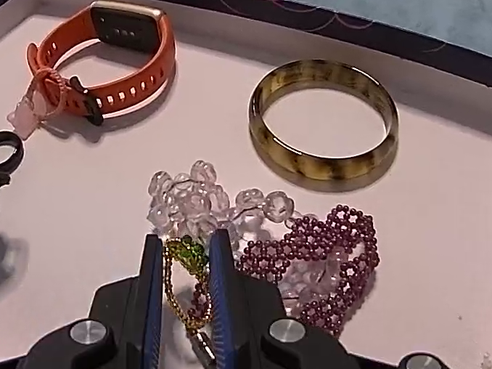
Would pulling the orange watch to the left bring it closer to the centre of the photo? Answer: No
To tow the orange watch toward the nearer side edge of the picture, do you pull it left? Answer: Yes
